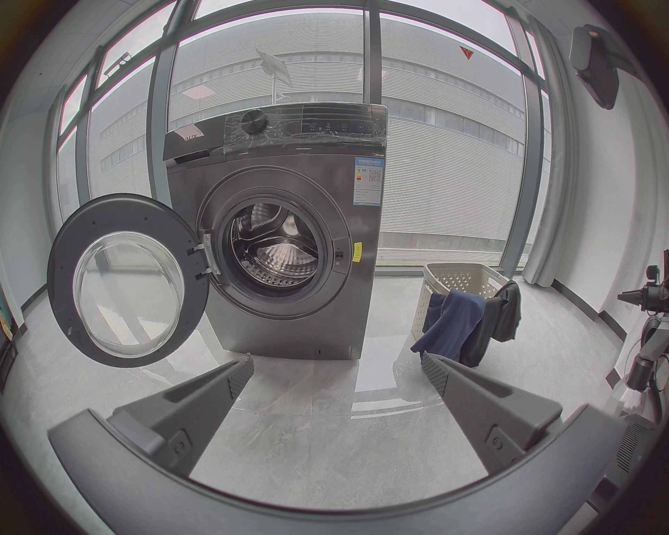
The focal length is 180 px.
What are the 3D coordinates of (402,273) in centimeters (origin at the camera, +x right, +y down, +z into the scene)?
(51.7, 4.6, 132.5)

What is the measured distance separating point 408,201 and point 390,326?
2.780 feet

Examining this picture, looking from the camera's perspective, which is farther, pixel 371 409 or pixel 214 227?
pixel 371 409

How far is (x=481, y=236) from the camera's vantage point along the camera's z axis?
1.29m

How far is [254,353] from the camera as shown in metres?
0.67

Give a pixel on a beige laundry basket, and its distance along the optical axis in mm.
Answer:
(460, 279), 765 mm

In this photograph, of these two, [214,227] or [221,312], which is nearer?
[214,227]

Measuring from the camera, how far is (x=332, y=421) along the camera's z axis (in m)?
0.47

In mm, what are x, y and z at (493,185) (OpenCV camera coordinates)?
(1295, -662, 1089)

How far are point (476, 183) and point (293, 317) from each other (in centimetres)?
156.1

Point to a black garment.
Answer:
[502,313]

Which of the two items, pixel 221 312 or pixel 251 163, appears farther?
pixel 221 312

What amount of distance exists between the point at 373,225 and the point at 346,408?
0.58 meters

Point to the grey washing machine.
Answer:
(293, 230)

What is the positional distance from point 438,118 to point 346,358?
152.7 cm

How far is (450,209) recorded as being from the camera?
1.19 metres

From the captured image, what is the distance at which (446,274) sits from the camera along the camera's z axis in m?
0.75

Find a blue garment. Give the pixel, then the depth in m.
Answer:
[449, 324], 0.516 m

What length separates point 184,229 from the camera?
0.38m

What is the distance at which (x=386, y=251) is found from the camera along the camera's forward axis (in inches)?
52.62

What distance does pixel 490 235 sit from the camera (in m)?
1.28
